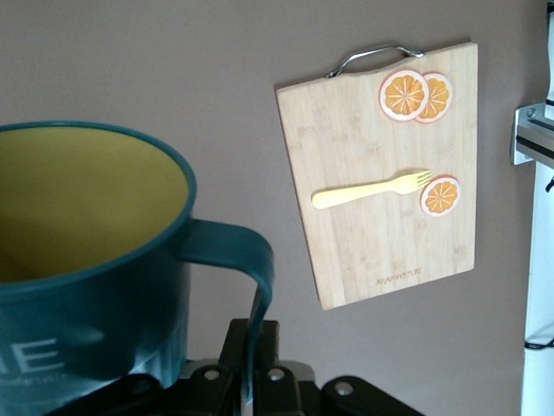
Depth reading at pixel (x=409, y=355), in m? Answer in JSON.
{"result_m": 0.704}
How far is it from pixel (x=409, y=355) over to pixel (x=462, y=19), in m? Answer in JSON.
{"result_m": 0.528}
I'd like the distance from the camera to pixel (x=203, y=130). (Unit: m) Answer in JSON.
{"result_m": 0.479}
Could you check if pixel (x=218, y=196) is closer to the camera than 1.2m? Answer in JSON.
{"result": true}
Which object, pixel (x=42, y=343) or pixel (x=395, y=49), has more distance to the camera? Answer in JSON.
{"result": "pixel (x=395, y=49)"}
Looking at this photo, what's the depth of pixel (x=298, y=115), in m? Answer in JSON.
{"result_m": 0.471}
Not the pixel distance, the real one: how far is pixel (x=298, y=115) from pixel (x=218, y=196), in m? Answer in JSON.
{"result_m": 0.143}
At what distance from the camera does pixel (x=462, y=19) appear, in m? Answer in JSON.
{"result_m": 0.464}
